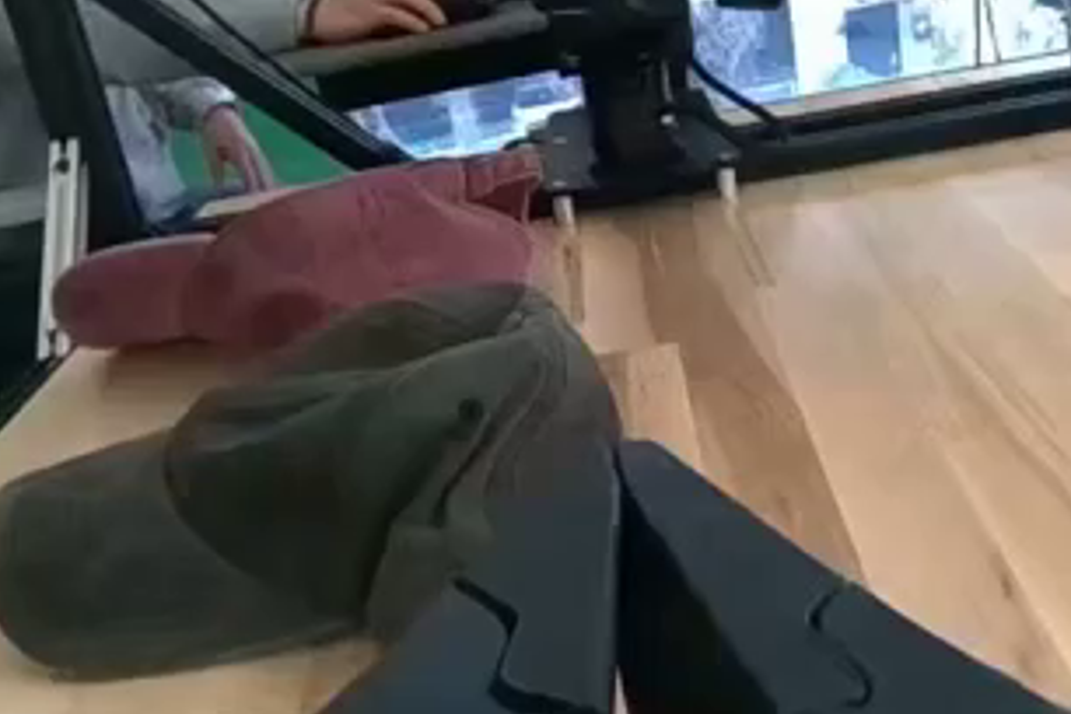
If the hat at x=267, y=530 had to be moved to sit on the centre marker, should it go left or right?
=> Right.
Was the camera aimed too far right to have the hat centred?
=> Yes.
